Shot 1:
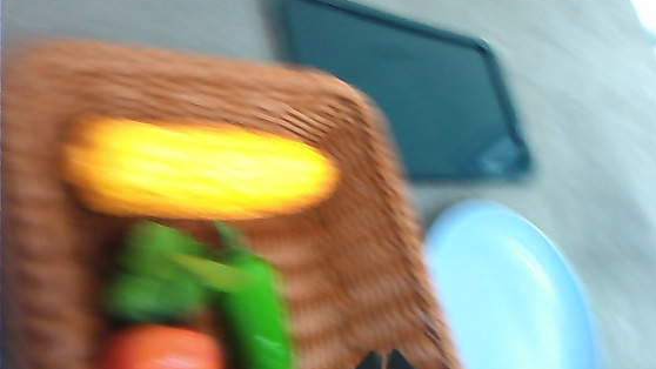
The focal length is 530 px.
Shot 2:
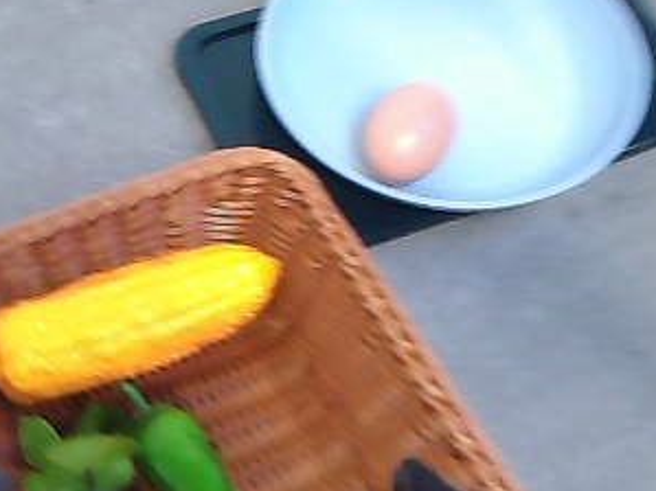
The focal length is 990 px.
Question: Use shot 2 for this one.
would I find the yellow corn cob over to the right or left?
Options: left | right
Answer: left

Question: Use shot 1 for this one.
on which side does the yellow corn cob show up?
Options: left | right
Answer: left

